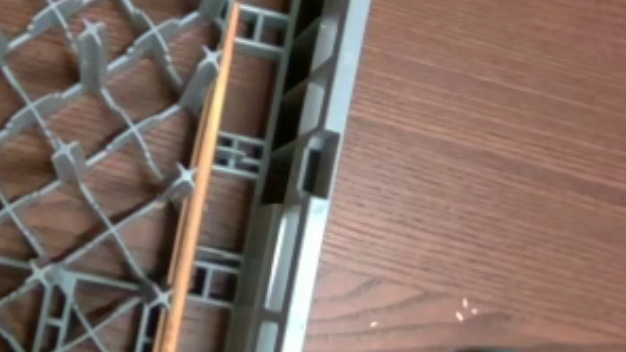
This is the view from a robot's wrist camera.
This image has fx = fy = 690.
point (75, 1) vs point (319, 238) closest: point (319, 238)
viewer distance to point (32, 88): 35.7 cm
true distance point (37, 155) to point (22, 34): 6.3 cm
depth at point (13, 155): 35.1 cm
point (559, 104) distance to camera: 46.0 cm
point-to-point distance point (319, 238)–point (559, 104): 23.0 cm
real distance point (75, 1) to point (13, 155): 8.8 cm
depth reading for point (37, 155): 35.5 cm
